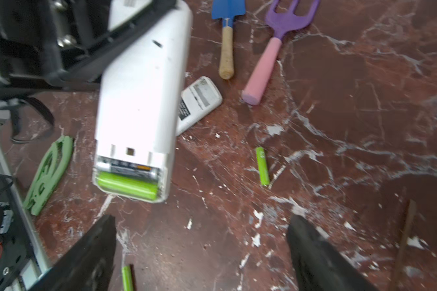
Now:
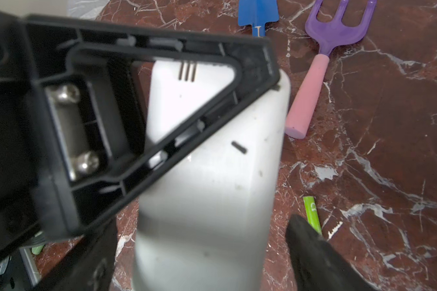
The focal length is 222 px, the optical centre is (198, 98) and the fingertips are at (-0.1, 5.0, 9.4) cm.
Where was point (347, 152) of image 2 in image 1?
[292, 113]
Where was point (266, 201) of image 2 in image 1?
[173, 77]
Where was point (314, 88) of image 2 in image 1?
[268, 64]
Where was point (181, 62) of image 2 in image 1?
out of view
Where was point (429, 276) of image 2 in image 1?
[346, 198]
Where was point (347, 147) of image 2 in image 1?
[292, 109]
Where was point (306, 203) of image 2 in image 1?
[257, 152]
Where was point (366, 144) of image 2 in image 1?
[306, 106]
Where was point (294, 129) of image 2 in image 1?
[251, 96]
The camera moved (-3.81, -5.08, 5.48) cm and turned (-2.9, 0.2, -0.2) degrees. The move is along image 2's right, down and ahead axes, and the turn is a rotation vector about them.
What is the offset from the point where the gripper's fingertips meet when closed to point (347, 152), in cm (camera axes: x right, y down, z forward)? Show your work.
Match in image 1: (292, 113)
Lens distortion: small
Without the rotation = (292, 113) rotated by (2.9, -0.2, 0.2) degrees = (291, 102)
Disparity in x = 291 - 347 = -56 px
Pixels from centre = 291 - 198 = 93 px
Depth = (focal length * move right - pixels from centre * move ahead) / disparity = (222 * (-3.81) - 93 * 5.48) / (-56) = (-845.82 - 509.64) / (-56) = -1355.46 / (-56) = 24.2 cm
Right of the camera: about 16.3 cm
Down from the camera: about 5.6 cm
Offset = (right, down, depth) - fingertips = (16.3, 5.6, 24.2) - (-0.1, 5.0, 9.4) = (16.4, 0.6, 14.8) cm
Between the fingers? no
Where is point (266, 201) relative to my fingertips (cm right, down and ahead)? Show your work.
Match in image 1: (173, 77)
Lens distortion: small
Without the rotation = (173, 77) rotated by (2.9, -0.2, 0.2) degrees = (172, 65)
Disparity in y = 65 - 201 = -136 px
Pixels from centre = 65 - 98 = -33 px
Depth = (focal length * move down - pixels from centre * move ahead) / disparity = (222 * (-5.08) - (-33) * 5.48) / (-136) = (-1127.76 - (-180.84)) / (-136) = -946.92 / (-136) = 7.0 cm
Right of the camera: about 2.1 cm
Down from the camera: about 3.0 cm
Offset = (right, down, depth) - fingertips = (2.1, 3.0, 7.0) - (-0.1, 5.0, 9.4) = (2.2, -2.0, -2.4) cm
Between the fingers? no
